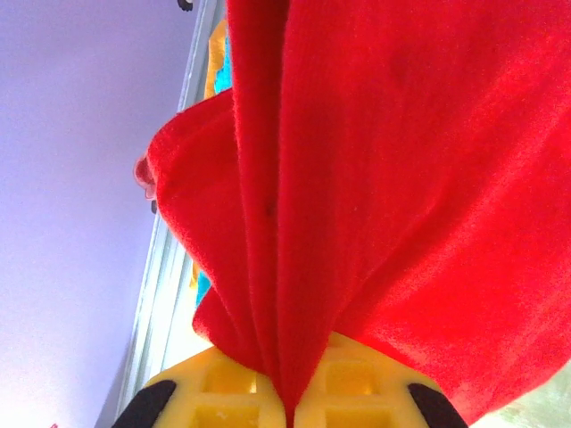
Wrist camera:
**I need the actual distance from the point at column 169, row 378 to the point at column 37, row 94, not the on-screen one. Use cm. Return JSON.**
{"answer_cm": 22.3}

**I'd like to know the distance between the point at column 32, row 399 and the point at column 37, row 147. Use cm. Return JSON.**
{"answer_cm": 19.8}

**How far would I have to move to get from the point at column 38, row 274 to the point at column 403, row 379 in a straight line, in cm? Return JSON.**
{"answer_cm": 26.9}

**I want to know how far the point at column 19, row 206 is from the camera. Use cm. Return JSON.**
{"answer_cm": 21.9}

